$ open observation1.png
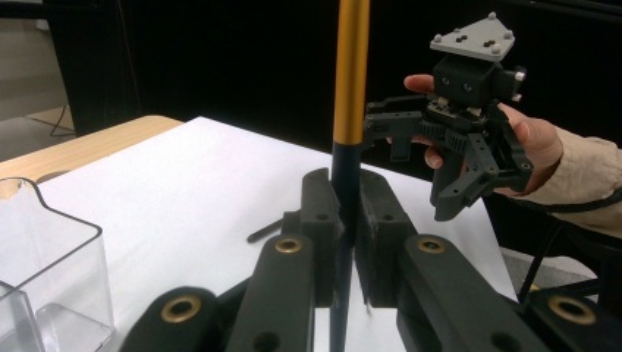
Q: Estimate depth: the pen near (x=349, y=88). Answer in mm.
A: 85mm.
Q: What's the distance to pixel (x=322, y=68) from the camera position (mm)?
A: 1059mm.
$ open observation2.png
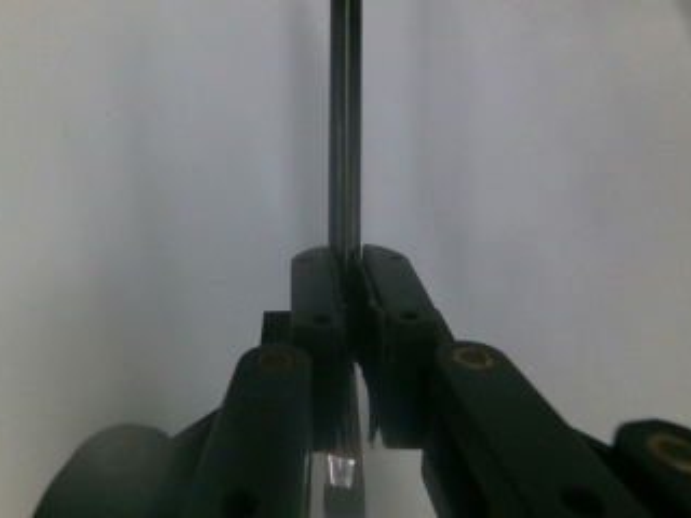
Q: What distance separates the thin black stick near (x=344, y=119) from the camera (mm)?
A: 91mm.
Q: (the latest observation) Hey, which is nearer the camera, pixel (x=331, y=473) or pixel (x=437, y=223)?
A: Pixel (x=331, y=473).
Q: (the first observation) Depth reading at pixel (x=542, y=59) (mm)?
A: 903mm.
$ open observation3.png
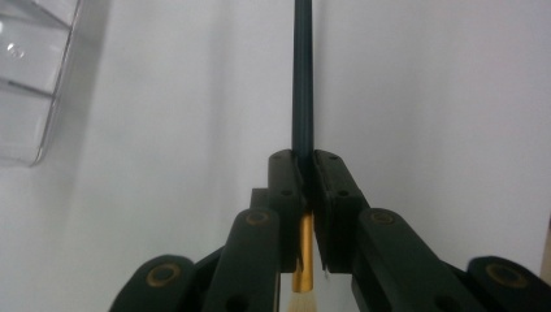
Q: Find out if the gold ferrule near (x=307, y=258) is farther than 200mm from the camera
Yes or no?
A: No.
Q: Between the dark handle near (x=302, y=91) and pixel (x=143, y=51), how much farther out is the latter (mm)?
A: 50mm.
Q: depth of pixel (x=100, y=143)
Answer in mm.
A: 164mm.
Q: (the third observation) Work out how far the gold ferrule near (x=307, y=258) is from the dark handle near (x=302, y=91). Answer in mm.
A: 65mm.
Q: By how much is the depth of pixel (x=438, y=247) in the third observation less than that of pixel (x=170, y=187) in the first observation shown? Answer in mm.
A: 205mm.
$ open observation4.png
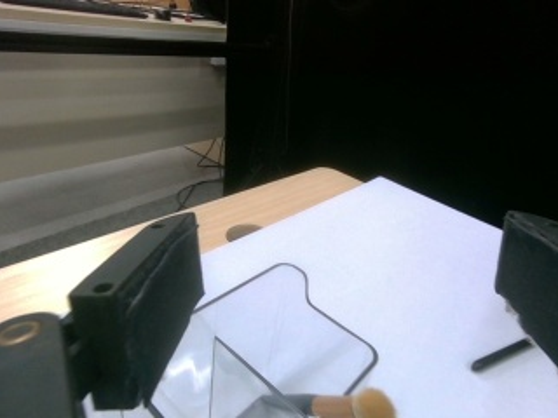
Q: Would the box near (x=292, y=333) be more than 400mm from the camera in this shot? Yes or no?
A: No.
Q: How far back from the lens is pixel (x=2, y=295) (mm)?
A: 301mm.
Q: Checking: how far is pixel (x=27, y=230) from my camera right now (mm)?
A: 1403mm.
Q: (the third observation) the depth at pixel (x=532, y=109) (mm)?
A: 170mm.
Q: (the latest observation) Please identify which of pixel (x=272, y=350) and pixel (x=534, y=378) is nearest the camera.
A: Pixel (x=272, y=350).
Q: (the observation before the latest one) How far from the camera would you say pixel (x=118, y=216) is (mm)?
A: 162mm.
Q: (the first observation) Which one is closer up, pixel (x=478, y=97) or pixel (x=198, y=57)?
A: Pixel (x=478, y=97).
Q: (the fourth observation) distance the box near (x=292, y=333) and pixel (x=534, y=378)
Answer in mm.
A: 204mm.
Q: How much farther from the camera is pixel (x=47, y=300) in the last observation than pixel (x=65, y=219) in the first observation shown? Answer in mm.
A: 121mm.
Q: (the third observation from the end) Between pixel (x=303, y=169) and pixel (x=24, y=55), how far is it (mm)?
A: 109mm.
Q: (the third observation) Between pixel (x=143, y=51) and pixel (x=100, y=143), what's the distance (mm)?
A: 60mm.
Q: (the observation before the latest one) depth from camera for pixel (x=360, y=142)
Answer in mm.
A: 167mm.
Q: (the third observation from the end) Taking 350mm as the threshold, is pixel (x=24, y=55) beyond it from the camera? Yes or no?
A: No.
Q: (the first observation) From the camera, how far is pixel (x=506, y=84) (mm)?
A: 228mm.
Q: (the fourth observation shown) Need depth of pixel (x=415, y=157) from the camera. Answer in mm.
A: 1136mm.
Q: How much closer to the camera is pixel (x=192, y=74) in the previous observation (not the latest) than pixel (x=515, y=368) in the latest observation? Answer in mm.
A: 104mm.
